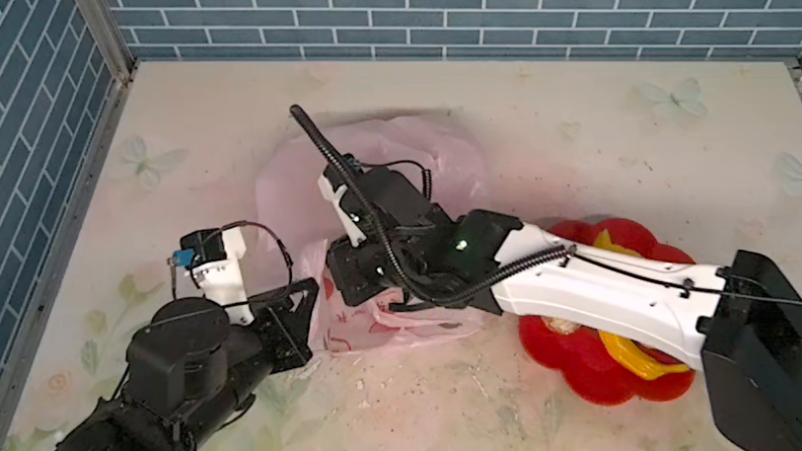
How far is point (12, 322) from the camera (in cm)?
96.5
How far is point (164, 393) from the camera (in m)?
0.512
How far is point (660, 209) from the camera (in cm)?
105.6
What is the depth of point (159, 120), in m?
1.156
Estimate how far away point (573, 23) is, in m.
1.216
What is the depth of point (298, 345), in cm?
63.3
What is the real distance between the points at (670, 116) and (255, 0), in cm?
69.8
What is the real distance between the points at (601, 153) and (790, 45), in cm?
42.6
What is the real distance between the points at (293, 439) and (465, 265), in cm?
38.3
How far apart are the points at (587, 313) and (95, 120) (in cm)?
95.0
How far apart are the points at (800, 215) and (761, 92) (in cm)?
25.4
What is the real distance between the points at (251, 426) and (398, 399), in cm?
17.5
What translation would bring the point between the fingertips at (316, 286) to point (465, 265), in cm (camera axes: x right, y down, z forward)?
14.7, -4.2, -11.3
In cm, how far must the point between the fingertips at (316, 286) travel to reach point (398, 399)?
22.9
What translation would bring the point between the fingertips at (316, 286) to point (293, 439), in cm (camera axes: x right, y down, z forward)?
-4.5, 20.2, 11.0
